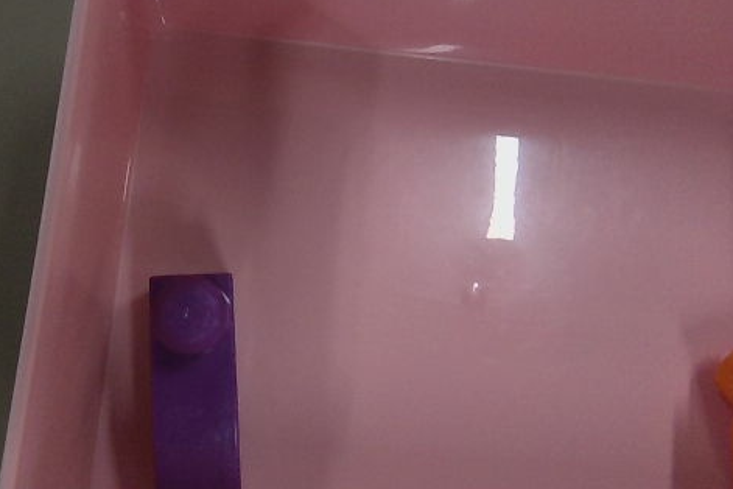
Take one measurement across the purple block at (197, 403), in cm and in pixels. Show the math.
Physical size ≈ 3.1 cm
Edges: (152, 405), (238, 402)
Size in pixels = √((238 − 152)² + (405 − 402)²) = 86 px
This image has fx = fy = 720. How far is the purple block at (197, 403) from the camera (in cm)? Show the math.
Distance = focal length × physical size / size in pixels = 720 × 3.1 / 86 = 26.0 cm
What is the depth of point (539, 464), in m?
0.299
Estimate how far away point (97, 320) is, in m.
0.264
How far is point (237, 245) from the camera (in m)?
0.303
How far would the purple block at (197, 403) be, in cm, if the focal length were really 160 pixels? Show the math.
Distance = focal length × physical size / size in pixels = 160 × 3.1 / 86 = 5.8 cm
